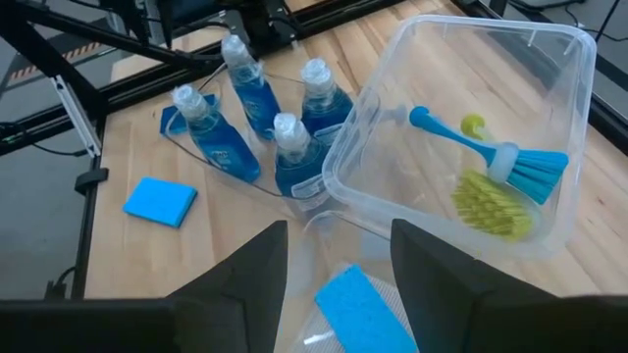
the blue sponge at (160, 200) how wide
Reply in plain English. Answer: It's about 0.07 m across.
